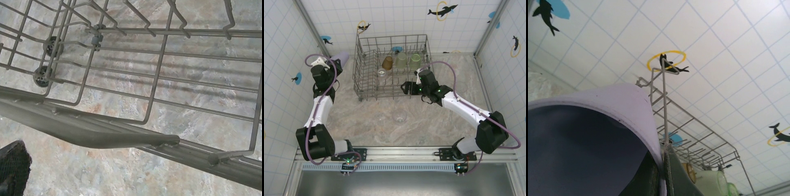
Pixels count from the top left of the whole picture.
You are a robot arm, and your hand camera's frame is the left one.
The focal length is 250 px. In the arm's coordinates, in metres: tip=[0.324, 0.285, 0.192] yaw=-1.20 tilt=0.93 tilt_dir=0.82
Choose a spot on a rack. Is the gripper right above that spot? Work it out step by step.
Rack: at (166, 32)
Going straight down, the gripper lands at: (174, 153)
Offset right in the image ~ -0.057 m
Offset up in the image ~ 0.134 m
Image right, in the arm's axes = (cos(yaw), sin(yaw)) = (cos(-1.20), sin(-1.20)) = (0.362, -0.932)
Image up, in the arm's axes = (-sin(yaw), cos(yaw)) = (0.932, 0.362)
Move = offset right * image right + offset up * image up = -0.057 * (0.362, -0.932) + 0.134 * (0.932, 0.362) = (0.104, 0.102) m
Target = tip + move = (0.324, 0.285) + (0.104, 0.102) = (0.428, 0.387) m
Length of the move = sqrt(0.104**2 + 0.102**2) = 0.146 m
Lined up (within 0.02 m)? 0.146 >= 0.02, so no
